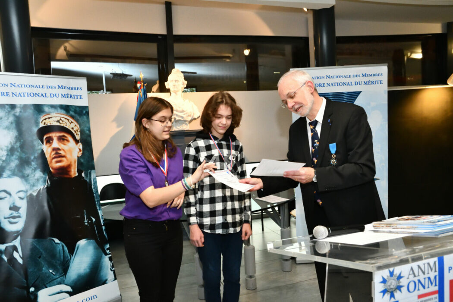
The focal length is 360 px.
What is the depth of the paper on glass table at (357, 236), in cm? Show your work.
Edges: (316, 239), (410, 235)
True span: about 39.7 cm
Apparent span = sqrt((410 - 316)^2 + (239 - 235)^2) = 94 px
Distance from the camera = focal length * true span / apparent span = 360 * 39.7 / 94 = 152.0 cm
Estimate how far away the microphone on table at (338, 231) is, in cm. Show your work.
Edges: (312, 231), (363, 230)
True span: about 23.0 cm
Apparent span = sqrt((363 - 312)^2 + (231 - 230)^2) = 51 px
Distance from the camera = focal length * true span / apparent span = 360 * 23.0 / 51 = 162.4 cm
